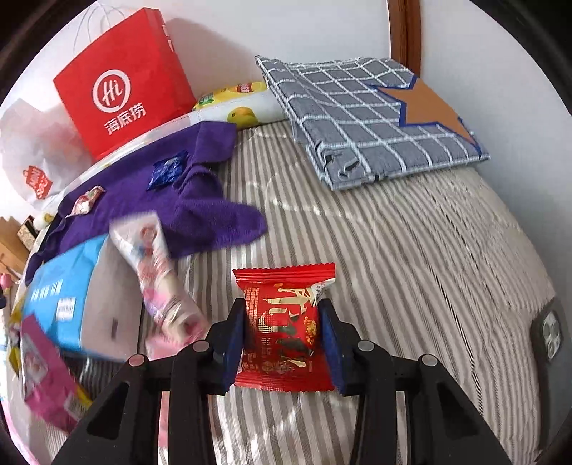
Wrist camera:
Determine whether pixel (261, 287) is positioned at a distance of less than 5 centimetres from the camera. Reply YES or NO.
NO
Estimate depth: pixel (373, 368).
6.3 centimetres
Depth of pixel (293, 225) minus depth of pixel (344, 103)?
-5.7 centimetres
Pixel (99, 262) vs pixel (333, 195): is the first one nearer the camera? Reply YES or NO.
YES
